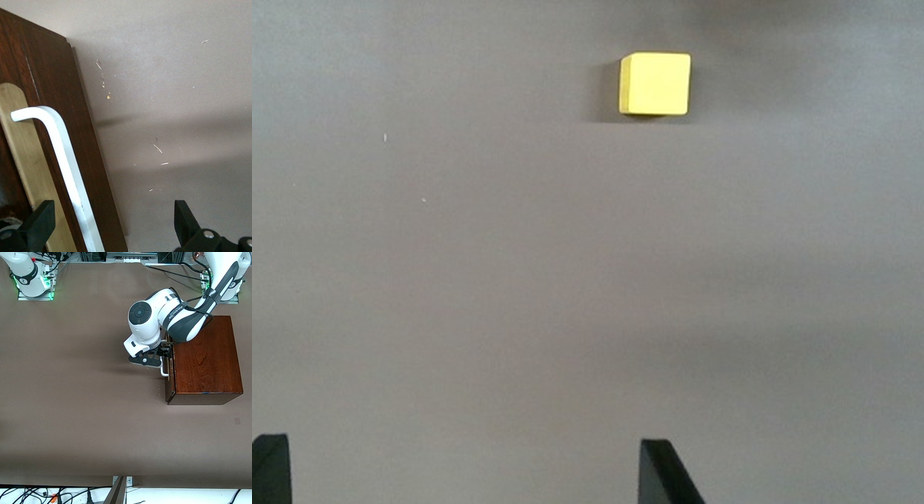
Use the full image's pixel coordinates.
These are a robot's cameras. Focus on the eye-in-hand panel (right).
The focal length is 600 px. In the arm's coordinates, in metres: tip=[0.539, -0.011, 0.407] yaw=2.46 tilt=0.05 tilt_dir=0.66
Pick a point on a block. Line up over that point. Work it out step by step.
Block: at (655, 81)
Going straight down, the gripper lands at: (499, 228)
Gap right in the image ≈ 0.133 m
Gap up in the image ≈ 0.130 m
Image right, in the arm's axes = (cos(yaw), sin(yaw)) = (cos(2.46), sin(2.46)) = (-0.777, 0.630)
Image up, in the arm's axes = (-sin(yaw), cos(yaw)) = (-0.630, -0.777)
Move = gap right × image right + gap up × image up = 0.133 × (-0.777, 0.630) + 0.130 × (-0.630, -0.777) = (-0.185, -0.017) m
New position = tip + move = (0.539, -0.011) + (-0.185, -0.017) = (0.354, -0.028) m
Distance to move = √((-0.185)² + (-0.017)²) = 0.186 m
Lined up before the move (within 0.02 m)? 0.186 ≥ 0.02, so no
